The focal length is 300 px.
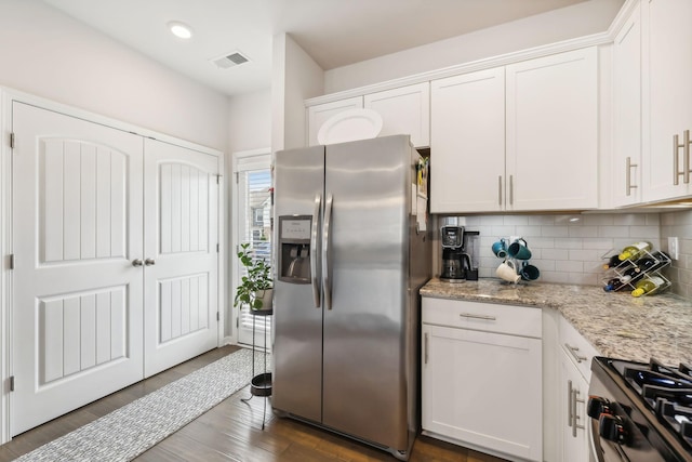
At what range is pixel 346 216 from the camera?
5.96ft

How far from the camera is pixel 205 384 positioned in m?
2.54

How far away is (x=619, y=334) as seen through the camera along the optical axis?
1.08 m

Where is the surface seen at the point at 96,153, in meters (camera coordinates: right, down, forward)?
(-1.88, -0.59, 2.30)

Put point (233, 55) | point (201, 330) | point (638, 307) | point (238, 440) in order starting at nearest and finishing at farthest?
point (638, 307), point (238, 440), point (233, 55), point (201, 330)

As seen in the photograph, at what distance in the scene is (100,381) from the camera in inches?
91.1

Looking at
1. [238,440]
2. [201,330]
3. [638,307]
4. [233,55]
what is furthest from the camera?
[201,330]

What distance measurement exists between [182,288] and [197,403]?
44.4 inches

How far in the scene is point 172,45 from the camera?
2.53 meters

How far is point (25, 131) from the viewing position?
192 centimetres

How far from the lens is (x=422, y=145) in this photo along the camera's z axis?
2.14 m

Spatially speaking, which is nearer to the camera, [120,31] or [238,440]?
[238,440]

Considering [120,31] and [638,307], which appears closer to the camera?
[638,307]

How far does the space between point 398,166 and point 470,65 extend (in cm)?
94

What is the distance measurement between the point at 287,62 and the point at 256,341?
8.94 ft

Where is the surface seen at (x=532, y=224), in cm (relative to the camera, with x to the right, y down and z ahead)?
(131, -5, 214)

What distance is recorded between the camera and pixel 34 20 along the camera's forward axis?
199cm

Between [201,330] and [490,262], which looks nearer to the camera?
[490,262]

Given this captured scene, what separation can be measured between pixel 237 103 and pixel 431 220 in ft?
8.48

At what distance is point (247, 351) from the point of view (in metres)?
3.25

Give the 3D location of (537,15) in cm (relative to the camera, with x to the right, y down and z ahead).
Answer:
(135, -151, 214)

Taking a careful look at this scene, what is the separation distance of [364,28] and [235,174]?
78.4 inches

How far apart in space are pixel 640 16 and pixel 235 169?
3.29 meters
